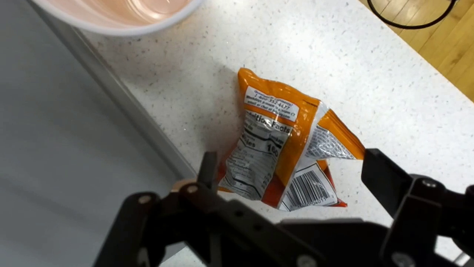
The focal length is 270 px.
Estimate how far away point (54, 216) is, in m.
0.246
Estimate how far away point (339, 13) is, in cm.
23.0
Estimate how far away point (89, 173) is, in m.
0.240
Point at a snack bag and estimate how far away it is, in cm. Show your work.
Location: (274, 170)
Endpoints: (271, 206), (307, 95)
Apparent span = √((307 − 271)² + (206 − 95)²) = 117 px
Actual span ≈ 9.0 cm
Distance = focal length × actual span ÷ apparent span = 270 × 9.0 ÷ 117 = 20.8 cm
